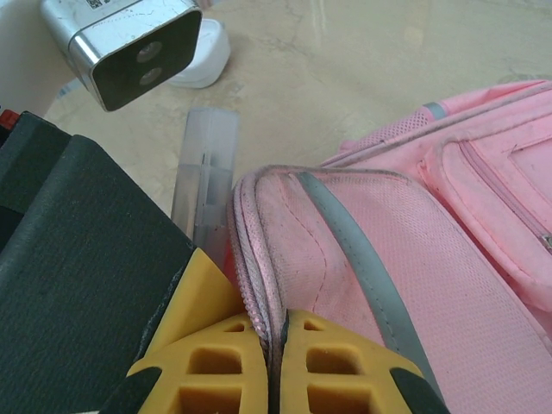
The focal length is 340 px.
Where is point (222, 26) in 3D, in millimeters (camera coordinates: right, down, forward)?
(-68, -236, 445)

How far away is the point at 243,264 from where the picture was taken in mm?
84

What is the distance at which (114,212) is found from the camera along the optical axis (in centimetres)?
6.8

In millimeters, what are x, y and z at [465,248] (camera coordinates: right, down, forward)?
(106, 24, 187)

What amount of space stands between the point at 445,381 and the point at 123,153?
1.337 ft

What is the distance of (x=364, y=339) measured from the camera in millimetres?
74

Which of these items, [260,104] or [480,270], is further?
[260,104]

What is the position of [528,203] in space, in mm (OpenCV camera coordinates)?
(155, -1, 205)

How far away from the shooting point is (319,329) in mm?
79

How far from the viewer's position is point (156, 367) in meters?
0.06

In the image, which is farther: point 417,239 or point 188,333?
point 417,239

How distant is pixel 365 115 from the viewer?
373mm

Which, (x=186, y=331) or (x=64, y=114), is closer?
(x=186, y=331)

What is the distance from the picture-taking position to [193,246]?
77 millimetres

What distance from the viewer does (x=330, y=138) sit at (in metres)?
0.37

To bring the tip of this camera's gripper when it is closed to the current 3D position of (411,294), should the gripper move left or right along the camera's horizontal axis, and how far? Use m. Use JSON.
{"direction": "right", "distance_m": 0.068}

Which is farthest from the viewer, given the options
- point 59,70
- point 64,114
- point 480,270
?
point 64,114

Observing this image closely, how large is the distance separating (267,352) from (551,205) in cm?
21.5

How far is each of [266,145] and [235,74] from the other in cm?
14.5

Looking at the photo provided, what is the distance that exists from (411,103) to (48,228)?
0.38 m

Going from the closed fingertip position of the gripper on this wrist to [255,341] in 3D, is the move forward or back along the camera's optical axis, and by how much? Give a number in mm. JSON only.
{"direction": "back", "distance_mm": 21}

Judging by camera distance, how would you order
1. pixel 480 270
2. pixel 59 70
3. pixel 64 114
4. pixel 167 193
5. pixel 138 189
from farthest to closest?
pixel 64 114 > pixel 167 193 > pixel 480 270 > pixel 59 70 > pixel 138 189

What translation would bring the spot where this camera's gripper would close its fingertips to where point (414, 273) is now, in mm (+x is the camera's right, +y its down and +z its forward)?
(71, 2, 80)

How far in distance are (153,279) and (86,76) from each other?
0.07 m

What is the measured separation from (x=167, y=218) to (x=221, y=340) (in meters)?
0.03

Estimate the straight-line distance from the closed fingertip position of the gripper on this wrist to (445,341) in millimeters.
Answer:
108

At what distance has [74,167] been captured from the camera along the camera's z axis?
6.6 centimetres
